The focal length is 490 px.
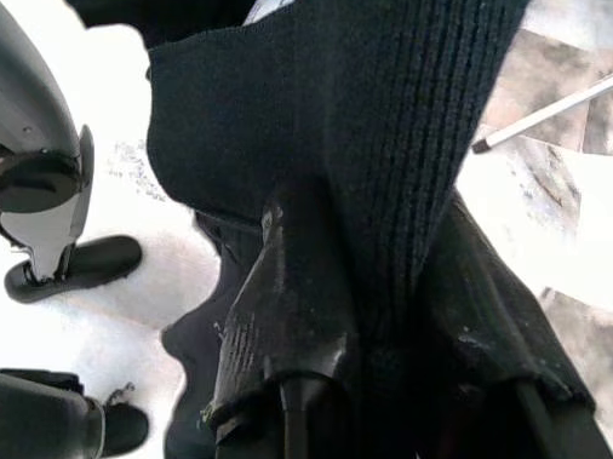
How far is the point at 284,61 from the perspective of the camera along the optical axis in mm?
101

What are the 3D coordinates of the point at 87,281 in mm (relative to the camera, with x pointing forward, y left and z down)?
(720, 322, 77)

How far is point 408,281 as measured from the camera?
6.1 centimetres

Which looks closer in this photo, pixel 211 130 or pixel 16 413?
pixel 211 130

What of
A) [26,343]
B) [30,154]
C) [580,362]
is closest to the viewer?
[30,154]

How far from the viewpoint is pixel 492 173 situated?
0.998 metres

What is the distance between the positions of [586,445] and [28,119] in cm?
40.6

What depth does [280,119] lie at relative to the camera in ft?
0.351

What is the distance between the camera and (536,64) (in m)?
1.119

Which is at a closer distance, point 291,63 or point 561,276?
point 291,63

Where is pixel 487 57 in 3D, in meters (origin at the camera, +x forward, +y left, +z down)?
(0.056, -0.021, -0.020)

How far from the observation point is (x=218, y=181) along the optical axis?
0.415ft

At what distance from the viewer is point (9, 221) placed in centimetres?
46.2

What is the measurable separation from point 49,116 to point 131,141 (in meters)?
0.458

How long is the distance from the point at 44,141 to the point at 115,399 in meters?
0.446

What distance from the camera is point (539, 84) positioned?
3.617ft

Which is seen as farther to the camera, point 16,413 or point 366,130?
point 16,413

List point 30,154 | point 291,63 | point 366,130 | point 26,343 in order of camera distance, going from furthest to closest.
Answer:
point 26,343 → point 30,154 → point 291,63 → point 366,130

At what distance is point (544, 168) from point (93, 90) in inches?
35.67

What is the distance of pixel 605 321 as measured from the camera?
954 millimetres

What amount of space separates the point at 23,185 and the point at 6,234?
0.341 ft

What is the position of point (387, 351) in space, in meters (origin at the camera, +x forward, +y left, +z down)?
(0.061, -0.010, 0.015)

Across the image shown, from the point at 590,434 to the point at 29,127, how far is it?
0.412 m
